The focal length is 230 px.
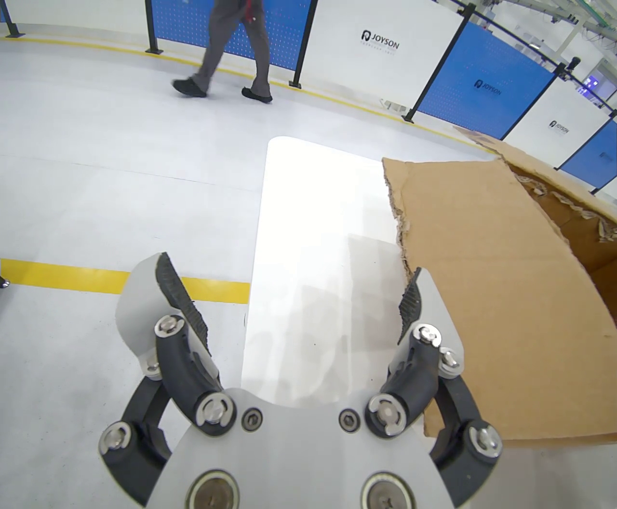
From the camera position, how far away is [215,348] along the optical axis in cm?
80.9

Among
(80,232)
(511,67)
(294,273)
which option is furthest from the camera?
(511,67)

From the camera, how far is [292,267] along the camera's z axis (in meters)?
0.269

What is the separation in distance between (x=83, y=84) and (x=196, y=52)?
1.136 metres

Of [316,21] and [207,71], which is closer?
[207,71]

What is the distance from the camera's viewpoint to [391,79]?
2410mm

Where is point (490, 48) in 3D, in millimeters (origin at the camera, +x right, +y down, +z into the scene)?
(1996, -2195, 2148)

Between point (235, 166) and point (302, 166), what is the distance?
3.729 ft

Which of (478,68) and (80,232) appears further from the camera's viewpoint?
(478,68)

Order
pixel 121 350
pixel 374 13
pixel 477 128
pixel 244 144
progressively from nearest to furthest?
1. pixel 121 350
2. pixel 244 144
3. pixel 374 13
4. pixel 477 128

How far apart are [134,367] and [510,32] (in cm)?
398.0

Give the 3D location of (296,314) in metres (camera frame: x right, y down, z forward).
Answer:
(-0.003, 0.057, 0.238)

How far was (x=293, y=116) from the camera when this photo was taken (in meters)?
1.957

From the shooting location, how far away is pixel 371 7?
192.2 cm

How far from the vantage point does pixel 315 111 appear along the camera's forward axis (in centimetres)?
214.5

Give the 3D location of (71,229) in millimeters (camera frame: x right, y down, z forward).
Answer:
(-937, -121, 896)

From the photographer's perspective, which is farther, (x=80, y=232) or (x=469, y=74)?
(x=469, y=74)

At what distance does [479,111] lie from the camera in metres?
2.691

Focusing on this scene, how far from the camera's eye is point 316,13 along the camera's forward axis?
1.949 meters

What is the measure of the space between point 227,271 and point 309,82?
96.82 inches

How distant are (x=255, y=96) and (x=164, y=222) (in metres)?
1.524

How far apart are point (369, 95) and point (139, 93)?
227.5 cm

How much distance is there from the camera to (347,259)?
301mm
